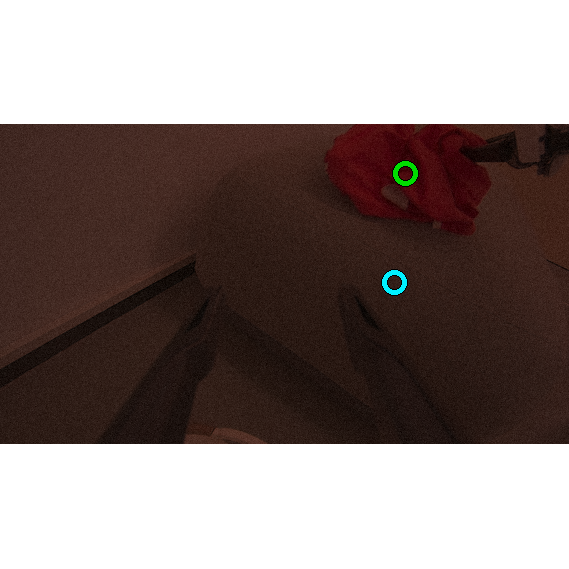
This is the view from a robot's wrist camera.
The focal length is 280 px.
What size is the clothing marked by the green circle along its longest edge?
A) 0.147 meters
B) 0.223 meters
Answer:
B
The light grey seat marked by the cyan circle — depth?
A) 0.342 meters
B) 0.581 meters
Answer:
A
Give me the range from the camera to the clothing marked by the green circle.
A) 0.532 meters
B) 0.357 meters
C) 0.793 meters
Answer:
B
